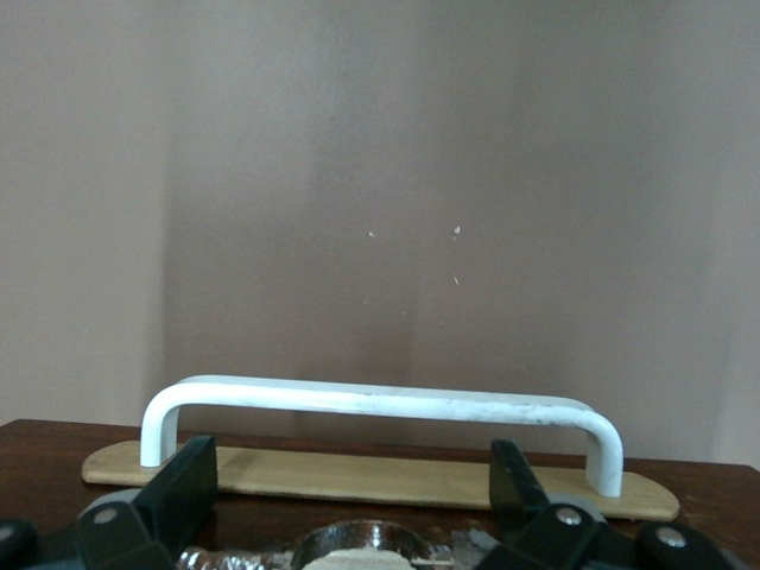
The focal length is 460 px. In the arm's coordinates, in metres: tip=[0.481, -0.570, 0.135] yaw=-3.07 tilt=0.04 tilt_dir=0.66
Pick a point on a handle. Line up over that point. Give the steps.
Handle: at (380, 401)
Spot straight below the gripper: (375, 359)
Gap right in the image ~ 0.010 m
Gap up in the image ~ 0.021 m (as if seen from straight overhead; perspective puts the point's pixel below the landing spot)
Image right, in the arm's axes = (cos(yaw), sin(yaw)) = (cos(-3.07), sin(-3.07)) = (-0.997, -0.072)
Image up, in the arm's axes = (-sin(yaw), cos(yaw)) = (0.072, -0.997)
Move = gap right * image right + gap up * image up = 0.010 * (-0.997, -0.072) + 0.021 * (0.072, -0.997) = (-0.008, -0.022) m
Goal = tip + move = (0.481, -0.570) + (-0.008, -0.022) = (0.473, -0.592) m
Distance to move = sqrt((-0.008)**2 + (-0.022)**2) = 0.023 m
Lined up already (within 0.02 m)? 0.023 >= 0.02, so no
